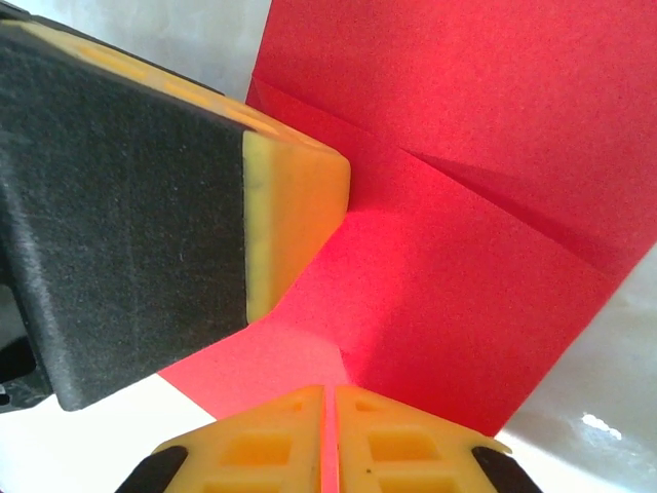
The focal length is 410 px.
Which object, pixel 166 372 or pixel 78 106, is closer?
pixel 78 106

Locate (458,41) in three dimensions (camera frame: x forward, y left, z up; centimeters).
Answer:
(8.0, -2.6, 4.2)

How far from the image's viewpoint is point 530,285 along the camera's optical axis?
0.084 m

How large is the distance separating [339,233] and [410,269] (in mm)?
20

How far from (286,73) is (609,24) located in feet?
0.220

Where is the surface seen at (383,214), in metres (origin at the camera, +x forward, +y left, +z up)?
(0.097, -0.013, 0.009)

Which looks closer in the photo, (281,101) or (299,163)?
(299,163)

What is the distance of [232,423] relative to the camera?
0.234ft

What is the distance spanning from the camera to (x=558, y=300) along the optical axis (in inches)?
3.21

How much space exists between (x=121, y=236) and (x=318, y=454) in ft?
0.162

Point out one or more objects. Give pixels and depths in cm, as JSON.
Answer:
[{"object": "creased paper", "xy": [462, 236], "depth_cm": 8.8}]

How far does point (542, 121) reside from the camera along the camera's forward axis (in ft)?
0.250

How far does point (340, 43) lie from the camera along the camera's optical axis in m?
0.092

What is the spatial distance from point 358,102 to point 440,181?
1.04 inches

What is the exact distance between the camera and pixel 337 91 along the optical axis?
95 mm

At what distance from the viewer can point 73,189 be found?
0.145 feet

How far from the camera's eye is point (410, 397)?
10.4 centimetres

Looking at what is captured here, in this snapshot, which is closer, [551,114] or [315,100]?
[551,114]
